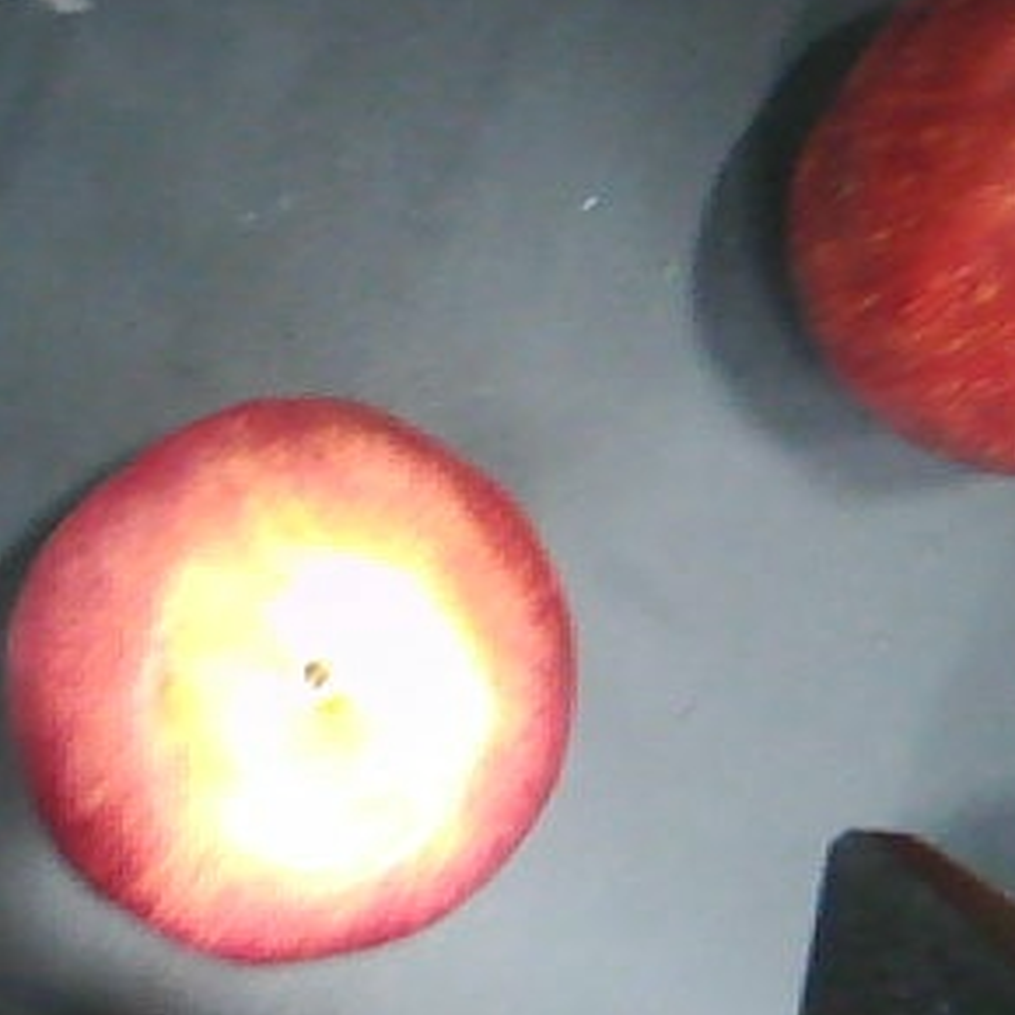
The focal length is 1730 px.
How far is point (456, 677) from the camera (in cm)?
22.9
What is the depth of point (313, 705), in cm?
22.3
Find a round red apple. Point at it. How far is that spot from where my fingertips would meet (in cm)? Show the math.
Where the fingertips would meet: pixel (277, 943), depth: about 12.0 cm
Round red apple: pixel (288, 663), depth: about 22.4 cm
Forward = object depth - fingertip depth = 22.4 - 12.0 = 10.4 cm
Right of the fingertips: about 0.2 cm
Down from the fingertips: about -1.0 cm
Distance = sqrt(forward^2 + right^2 + down^2) = sqrt(10.4^2 + 0.2^2 + (-1.0)^2) = 10.4 cm
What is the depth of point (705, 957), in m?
0.300
